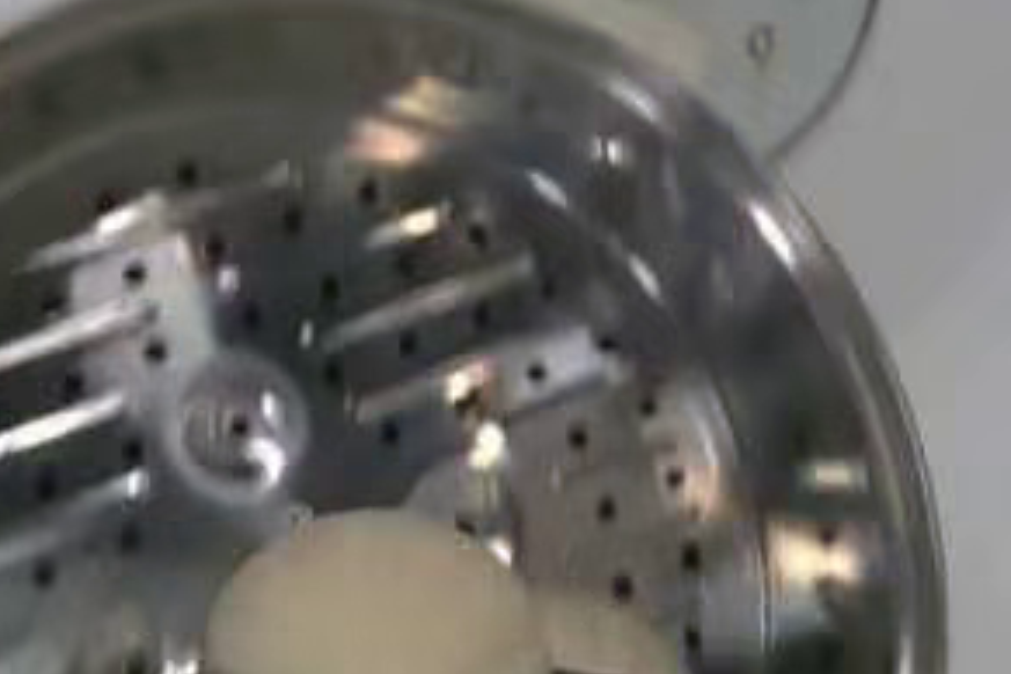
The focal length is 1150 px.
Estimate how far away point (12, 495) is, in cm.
31.9
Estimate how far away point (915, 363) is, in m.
0.542
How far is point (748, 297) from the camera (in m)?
0.313
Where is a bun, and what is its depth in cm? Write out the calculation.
Location: (376, 654)
Opposite edges: (207, 660), (547, 653)
Apparent size = sqrt((547 - 207)^2 + (660 - 653)^2) = 340 px
Real size ≈ 6.8 cm
Depth = focal length * real size / apparent size = 1150 * 6.8 / 340 = 23.0 cm
